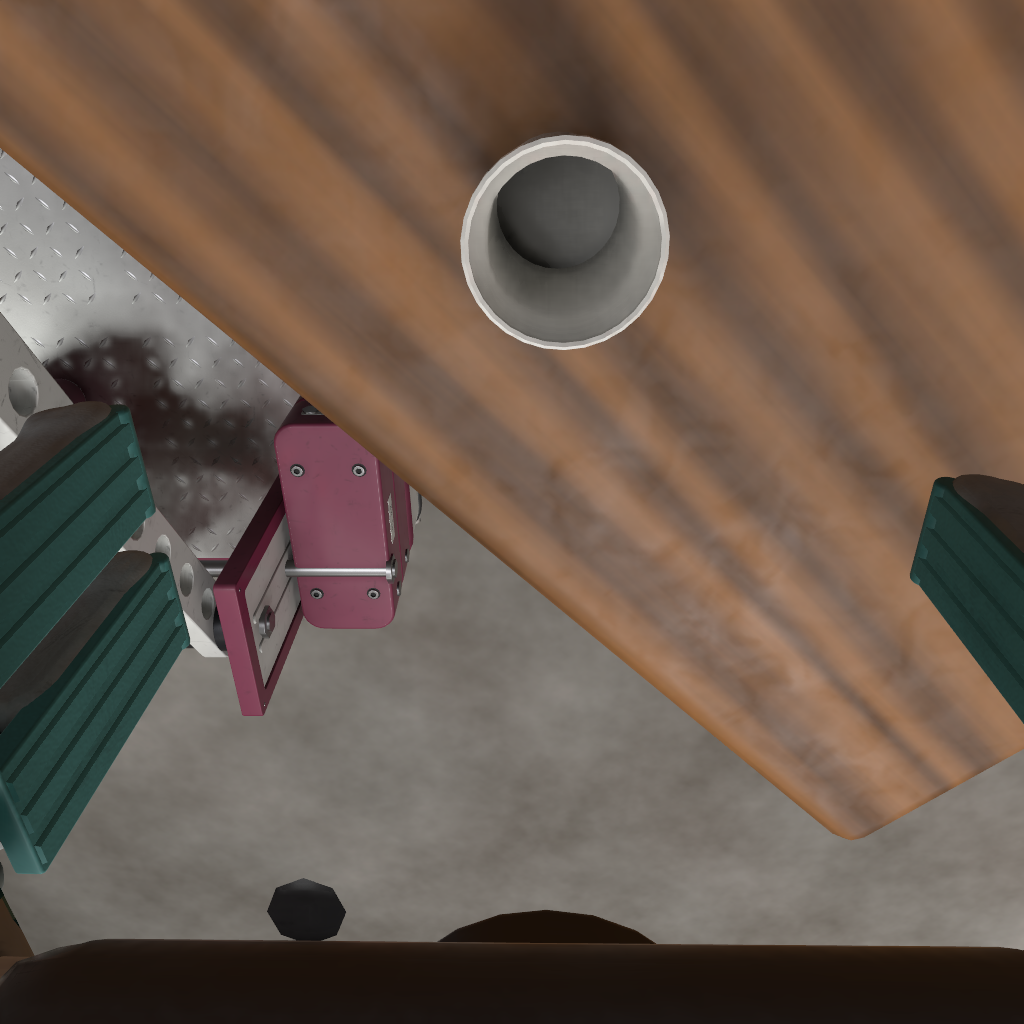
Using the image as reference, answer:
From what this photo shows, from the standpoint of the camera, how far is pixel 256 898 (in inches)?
77.96

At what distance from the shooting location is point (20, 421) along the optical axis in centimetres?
57.2

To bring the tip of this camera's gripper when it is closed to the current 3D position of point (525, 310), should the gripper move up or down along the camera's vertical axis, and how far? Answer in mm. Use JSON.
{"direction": "up", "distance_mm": 82}

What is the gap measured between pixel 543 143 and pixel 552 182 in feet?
0.310

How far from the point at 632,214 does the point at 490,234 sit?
0.192 feet

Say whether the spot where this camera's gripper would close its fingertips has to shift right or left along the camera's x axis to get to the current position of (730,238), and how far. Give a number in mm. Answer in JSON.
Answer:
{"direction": "right", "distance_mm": 98}

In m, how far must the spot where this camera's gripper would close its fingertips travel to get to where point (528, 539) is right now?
0.340

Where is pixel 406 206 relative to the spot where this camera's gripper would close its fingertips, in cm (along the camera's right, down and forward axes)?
(-5.3, -14.4, 25.2)

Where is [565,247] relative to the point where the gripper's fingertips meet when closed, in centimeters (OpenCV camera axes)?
(2.1, -12.7, 25.7)

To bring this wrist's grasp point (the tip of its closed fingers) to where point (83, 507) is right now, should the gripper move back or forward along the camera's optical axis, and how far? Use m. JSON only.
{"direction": "back", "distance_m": 0.022}

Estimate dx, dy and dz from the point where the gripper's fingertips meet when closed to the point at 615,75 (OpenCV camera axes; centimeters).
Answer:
(4.0, -19.0, 22.4)

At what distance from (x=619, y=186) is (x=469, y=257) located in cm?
9.8

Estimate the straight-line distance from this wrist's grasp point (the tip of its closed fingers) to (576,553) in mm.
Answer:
346

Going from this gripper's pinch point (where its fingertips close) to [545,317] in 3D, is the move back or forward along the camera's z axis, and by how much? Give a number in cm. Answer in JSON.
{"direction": "forward", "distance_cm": 19.6}

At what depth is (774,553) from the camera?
474mm

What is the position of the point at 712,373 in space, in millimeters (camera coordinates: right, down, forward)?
(102, -70, 421)

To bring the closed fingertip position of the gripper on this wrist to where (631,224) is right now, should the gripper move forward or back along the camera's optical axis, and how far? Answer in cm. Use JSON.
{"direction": "forward", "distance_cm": 21.0}

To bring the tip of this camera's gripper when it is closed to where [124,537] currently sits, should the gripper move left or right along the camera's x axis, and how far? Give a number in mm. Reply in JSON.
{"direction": "left", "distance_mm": 61}

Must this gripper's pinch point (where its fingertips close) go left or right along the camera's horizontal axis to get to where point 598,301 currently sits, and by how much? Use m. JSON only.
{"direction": "right", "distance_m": 0.031}

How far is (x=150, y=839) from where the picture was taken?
1.884 meters
